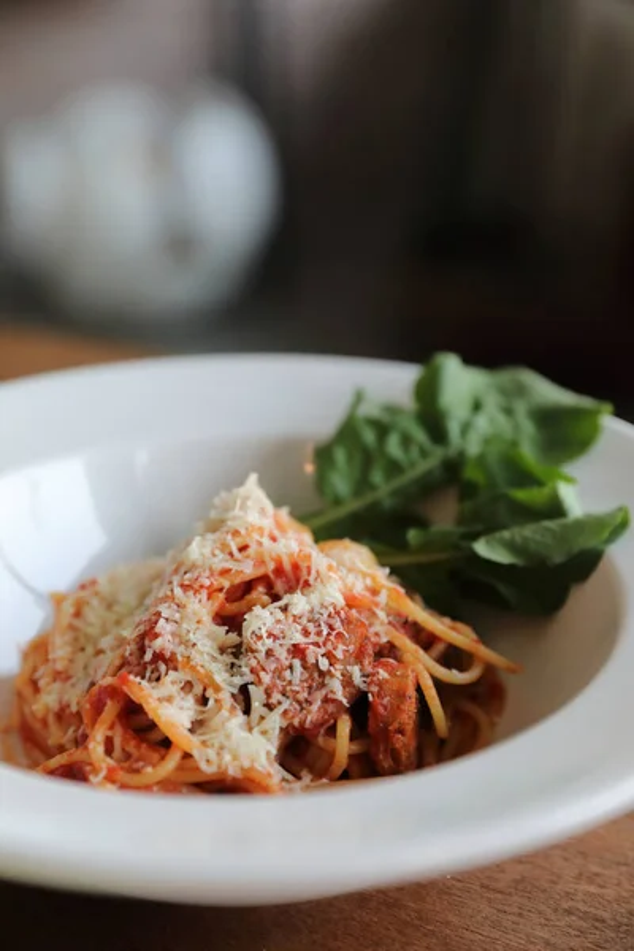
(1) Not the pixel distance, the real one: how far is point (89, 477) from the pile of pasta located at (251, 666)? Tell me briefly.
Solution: About 4.6 in apart.
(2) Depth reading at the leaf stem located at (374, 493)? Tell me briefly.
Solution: Roughly 20.3 in from the viewpoint.
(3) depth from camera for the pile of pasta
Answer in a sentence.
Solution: Its depth is about 16.9 in.
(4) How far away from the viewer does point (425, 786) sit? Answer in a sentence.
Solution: Point (425, 786) sits about 14.2 in away.
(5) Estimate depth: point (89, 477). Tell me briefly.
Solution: 20.6 in, roughly.
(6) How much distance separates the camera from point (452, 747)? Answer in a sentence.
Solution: I'd estimate 18.3 in.
